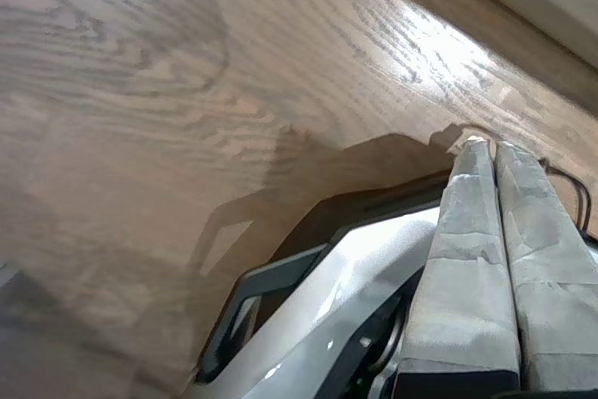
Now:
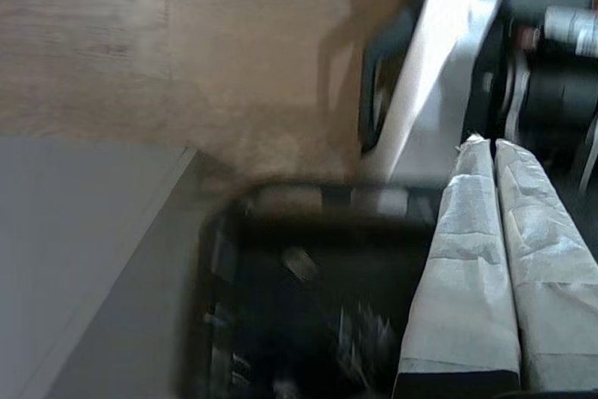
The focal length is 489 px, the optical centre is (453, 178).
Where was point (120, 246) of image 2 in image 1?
out of view
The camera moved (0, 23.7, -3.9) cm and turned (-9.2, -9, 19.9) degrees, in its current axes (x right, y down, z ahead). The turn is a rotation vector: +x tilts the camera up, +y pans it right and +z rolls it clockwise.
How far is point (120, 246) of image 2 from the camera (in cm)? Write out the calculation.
Match in image 1: out of view, so can't triangulate
Estimated depth ≈ 59.7 cm
